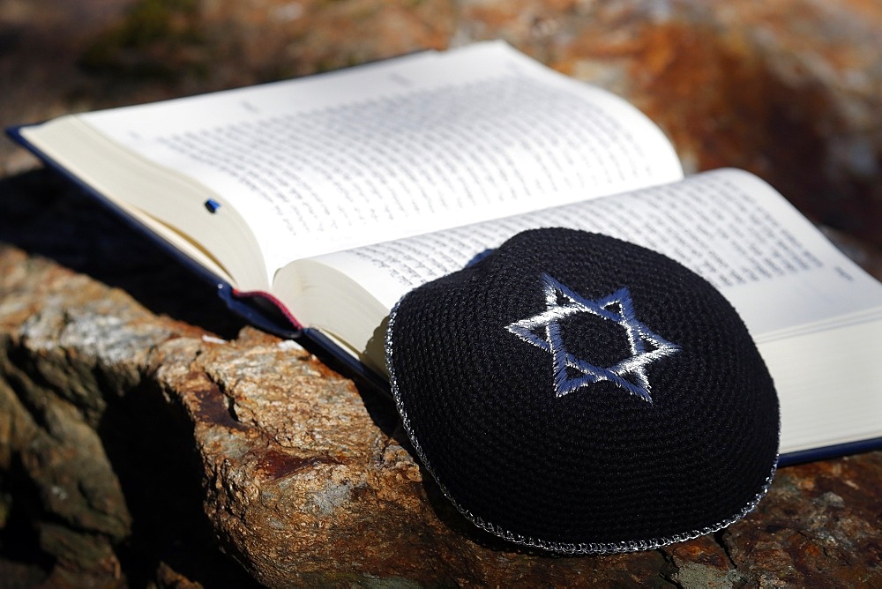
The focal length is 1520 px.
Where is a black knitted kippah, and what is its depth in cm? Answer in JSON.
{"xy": [585, 396], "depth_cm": 49.8}
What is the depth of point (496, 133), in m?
0.693
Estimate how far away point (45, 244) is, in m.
0.754
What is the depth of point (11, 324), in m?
0.688
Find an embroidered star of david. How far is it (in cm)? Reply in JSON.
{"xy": [579, 367], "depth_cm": 50.5}
